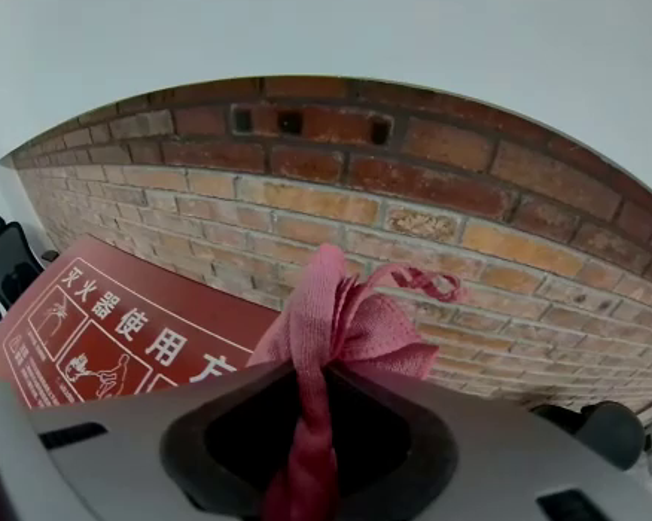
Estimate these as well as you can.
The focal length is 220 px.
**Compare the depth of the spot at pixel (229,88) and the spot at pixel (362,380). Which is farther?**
spot at pixel (229,88)

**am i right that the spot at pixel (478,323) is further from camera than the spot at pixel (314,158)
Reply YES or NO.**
YES

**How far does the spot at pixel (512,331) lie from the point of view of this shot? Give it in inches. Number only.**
15.5

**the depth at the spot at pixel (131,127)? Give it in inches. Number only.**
13.0

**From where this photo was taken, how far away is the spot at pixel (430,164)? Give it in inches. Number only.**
10.3

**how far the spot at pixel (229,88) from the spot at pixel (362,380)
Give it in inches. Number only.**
14.7

